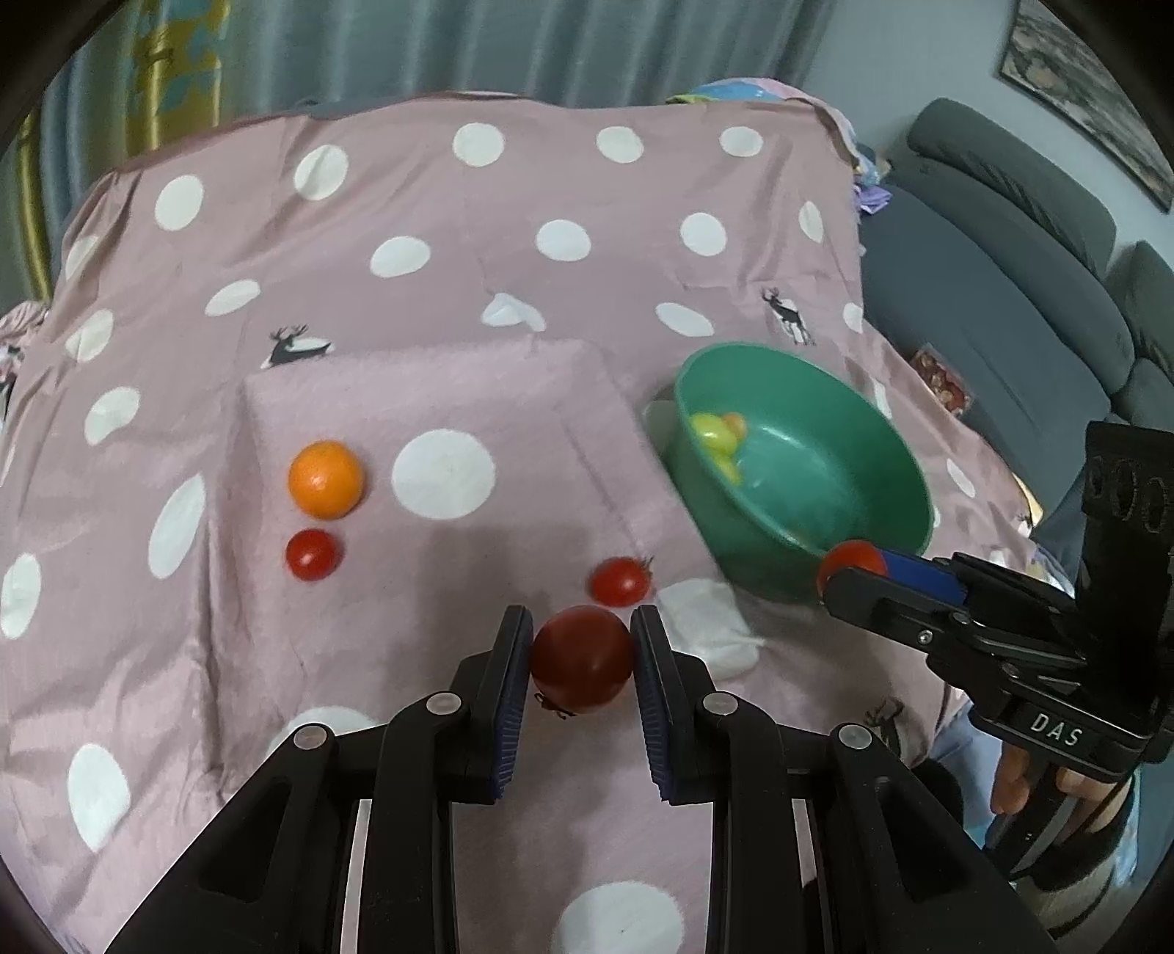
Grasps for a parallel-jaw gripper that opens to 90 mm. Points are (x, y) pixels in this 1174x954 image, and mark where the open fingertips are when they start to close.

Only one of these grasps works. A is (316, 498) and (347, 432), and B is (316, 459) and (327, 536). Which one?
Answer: B

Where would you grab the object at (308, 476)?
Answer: [[274, 508], [385, 477]]

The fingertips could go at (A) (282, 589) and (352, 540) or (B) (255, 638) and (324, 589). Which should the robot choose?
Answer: A

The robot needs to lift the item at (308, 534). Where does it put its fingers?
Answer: [[269, 592], [362, 530]]

